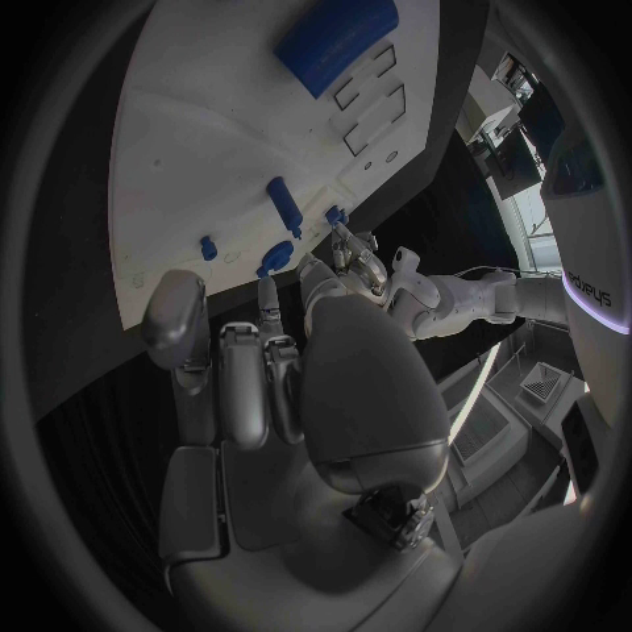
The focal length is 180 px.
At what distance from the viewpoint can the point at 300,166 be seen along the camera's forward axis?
13.6 cm

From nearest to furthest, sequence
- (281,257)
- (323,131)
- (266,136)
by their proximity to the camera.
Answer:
(266,136) < (323,131) < (281,257)

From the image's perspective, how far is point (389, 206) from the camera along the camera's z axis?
496mm

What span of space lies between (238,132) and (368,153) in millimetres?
168

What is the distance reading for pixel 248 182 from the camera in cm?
11.5

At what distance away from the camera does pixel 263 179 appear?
0.123 meters

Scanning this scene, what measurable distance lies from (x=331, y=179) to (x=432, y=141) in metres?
0.263

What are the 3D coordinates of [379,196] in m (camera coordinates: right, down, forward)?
(0.163, -0.229, 0.374)

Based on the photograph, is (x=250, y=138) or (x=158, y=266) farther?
(x=158, y=266)

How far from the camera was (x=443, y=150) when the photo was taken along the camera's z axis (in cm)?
30.5

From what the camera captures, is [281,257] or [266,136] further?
[281,257]

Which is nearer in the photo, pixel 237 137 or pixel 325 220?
pixel 237 137

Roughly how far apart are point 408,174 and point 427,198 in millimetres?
913

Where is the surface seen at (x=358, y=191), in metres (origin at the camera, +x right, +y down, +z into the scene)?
(0.079, -0.169, 0.269)

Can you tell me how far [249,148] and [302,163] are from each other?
2.37 inches

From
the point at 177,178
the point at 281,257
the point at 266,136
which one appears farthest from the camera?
the point at 281,257

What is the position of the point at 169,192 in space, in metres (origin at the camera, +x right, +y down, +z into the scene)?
(-0.086, -0.059, 0.076)

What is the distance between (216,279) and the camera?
23.1 centimetres

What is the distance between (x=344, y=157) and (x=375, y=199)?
0.784 feet

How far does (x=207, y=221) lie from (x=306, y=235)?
209 mm

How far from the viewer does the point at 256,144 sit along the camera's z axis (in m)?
0.091

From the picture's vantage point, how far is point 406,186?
41.4cm

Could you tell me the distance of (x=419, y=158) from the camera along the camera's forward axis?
0.289m
